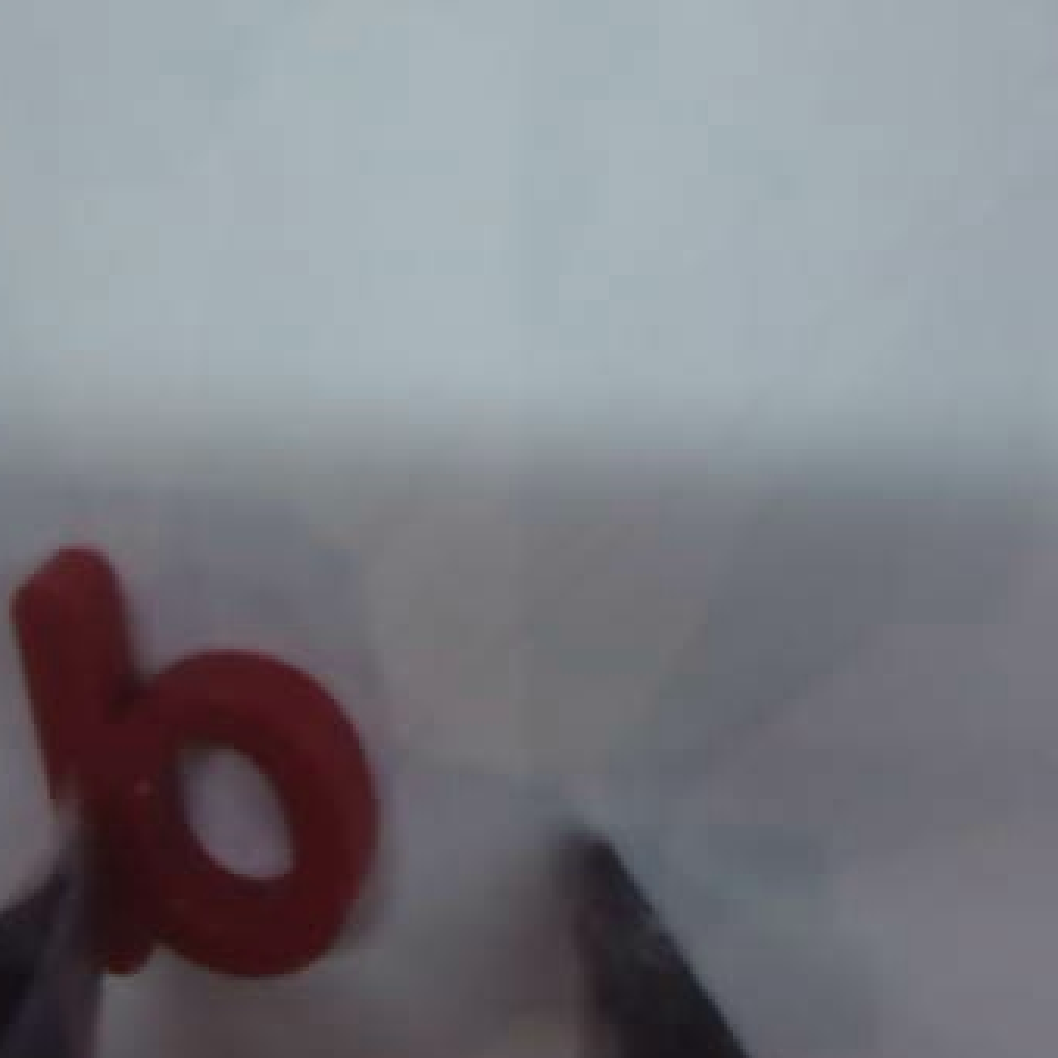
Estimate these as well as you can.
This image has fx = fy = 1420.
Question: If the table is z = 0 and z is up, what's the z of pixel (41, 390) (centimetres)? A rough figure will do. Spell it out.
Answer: Zero centimetres

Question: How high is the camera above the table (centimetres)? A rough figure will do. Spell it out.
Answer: Eight centimetres

